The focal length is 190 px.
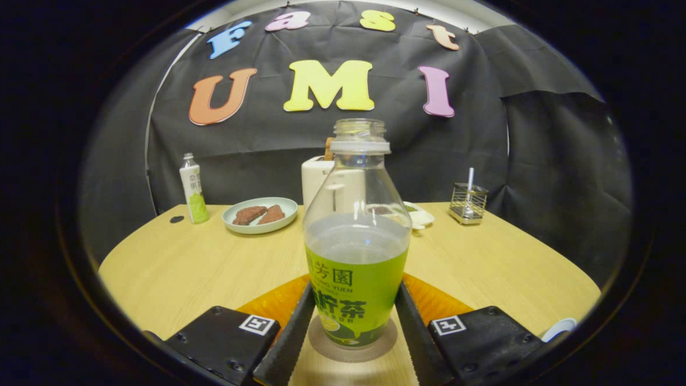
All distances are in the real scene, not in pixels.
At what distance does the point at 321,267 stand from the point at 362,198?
0.152ft

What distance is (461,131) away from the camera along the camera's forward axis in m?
0.63

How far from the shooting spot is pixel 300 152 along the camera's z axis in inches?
23.64

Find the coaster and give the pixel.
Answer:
(382,344)

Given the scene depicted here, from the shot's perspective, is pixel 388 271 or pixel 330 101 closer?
pixel 388 271

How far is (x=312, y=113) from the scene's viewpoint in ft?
1.90

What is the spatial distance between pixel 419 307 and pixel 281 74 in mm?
792

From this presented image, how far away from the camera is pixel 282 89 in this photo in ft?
1.79

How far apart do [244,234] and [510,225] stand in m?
0.70

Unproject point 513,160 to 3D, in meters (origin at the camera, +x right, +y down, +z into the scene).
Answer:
(0.838, -0.209, 0.611)

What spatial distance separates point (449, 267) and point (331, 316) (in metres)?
0.23

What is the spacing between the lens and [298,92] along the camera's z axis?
1.831 ft

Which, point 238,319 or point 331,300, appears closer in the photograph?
point 238,319

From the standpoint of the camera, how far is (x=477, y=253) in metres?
0.27

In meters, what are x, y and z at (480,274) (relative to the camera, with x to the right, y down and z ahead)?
(0.217, 0.147, 0.206)

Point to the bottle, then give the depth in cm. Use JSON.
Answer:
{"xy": [357, 245], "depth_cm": 8.4}

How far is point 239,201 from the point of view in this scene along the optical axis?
61.3 centimetres

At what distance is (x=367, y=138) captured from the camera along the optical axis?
0.09 meters

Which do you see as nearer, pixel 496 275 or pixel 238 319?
pixel 238 319
